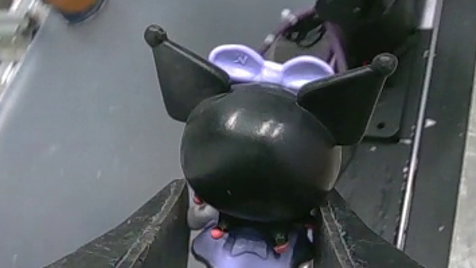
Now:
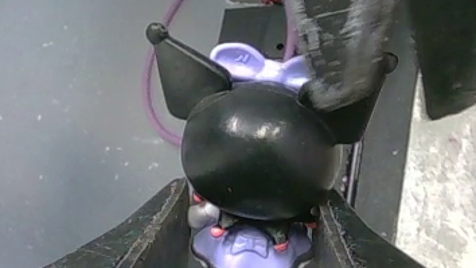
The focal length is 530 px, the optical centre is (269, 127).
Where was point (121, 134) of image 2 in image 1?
hidden
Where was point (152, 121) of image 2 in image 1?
hidden
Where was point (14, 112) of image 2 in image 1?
[75, 168]
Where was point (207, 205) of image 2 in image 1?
moved
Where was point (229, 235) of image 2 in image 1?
moved
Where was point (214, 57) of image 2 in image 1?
moved
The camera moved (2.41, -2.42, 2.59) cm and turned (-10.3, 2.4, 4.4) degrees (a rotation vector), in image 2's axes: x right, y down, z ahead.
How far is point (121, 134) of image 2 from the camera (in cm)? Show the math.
Same point in image 1: hidden, so can't triangulate
Depth ≈ 45.4 cm
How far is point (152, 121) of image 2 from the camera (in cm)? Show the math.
Same point in image 1: hidden, so can't triangulate
Depth ≈ 44.6 cm
